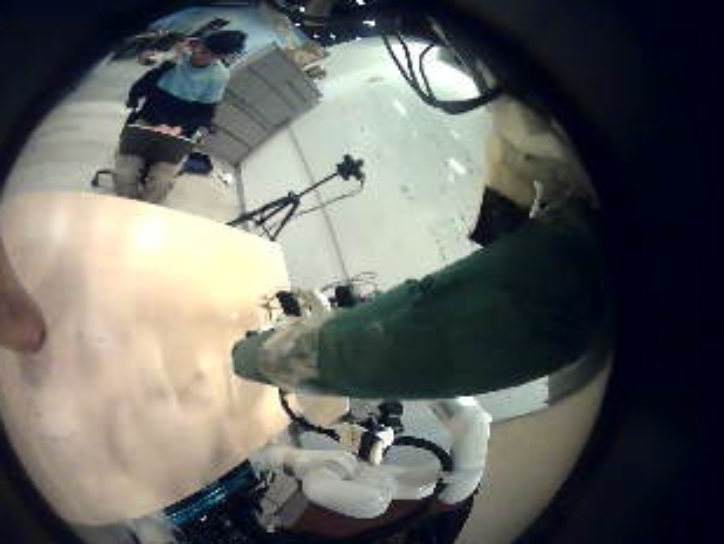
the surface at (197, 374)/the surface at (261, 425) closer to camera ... the surface at (197, 374)
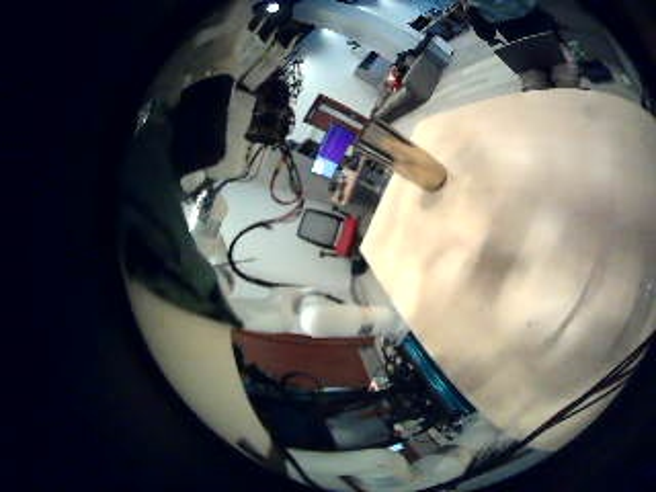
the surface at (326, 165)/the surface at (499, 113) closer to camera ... the surface at (499, 113)
